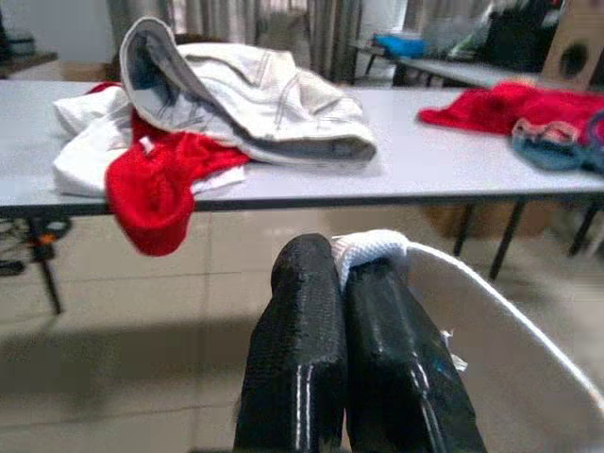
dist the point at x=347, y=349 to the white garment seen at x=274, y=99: 530 millimetres
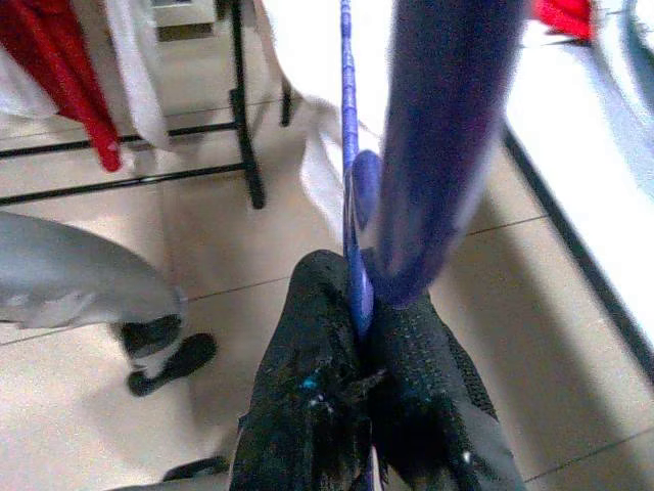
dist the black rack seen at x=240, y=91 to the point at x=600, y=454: 1031 millimetres
